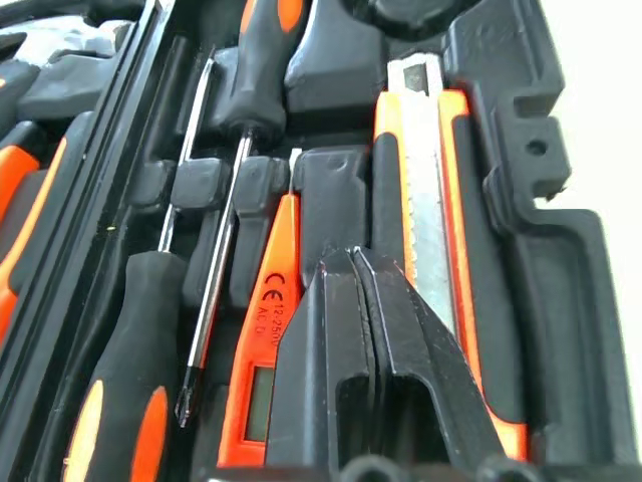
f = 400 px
From the camera's point of view, is the point at <220, 23> or the point at <108, 392> farther away? Use a full sentence. Seen from the camera, of the point at <108, 392> and the point at <220, 23> the further one is the point at <220, 23>.
Going by depth from the camera, is the point at <575, 441> the nearer one relative to the point at <299, 274>? Yes
I want to know how far the point at <169, 258> is from the camera. (in centimetres) Use a full sentence. The point at <169, 258> lies at roughly 12.3 centimeters from the camera.
Looking at this photo, what's the depth of the point at <549, 69>? (in centimetres) Use a full sentence. The photo places the point at <549, 69> at a depth of 10.9 centimeters.
If I'm looking through this camera, how far away is the point at <473, 97>? (in centimetres) Use a full sentence. From the viewpoint of this photo, the point at <473, 97> is 11.5 centimeters away.
Taking depth into account, what's the distance between the point at <220, 23> and the point at <299, 274>? (in centimetres) Use a full sentence. Measured point to point, the point at <220, 23> and the point at <299, 274> are 13.1 centimeters apart.
